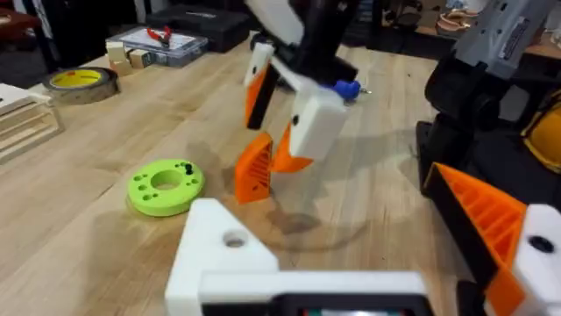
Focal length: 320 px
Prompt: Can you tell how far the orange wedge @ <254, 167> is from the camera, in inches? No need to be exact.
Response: 14

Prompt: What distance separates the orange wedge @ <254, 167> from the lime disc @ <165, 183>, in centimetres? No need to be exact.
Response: 13

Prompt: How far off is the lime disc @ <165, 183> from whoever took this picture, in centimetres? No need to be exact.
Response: 40

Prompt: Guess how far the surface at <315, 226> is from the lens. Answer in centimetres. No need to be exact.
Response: 37

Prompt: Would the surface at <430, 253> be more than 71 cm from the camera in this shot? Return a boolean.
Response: False

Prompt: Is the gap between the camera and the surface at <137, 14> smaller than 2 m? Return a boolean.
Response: False

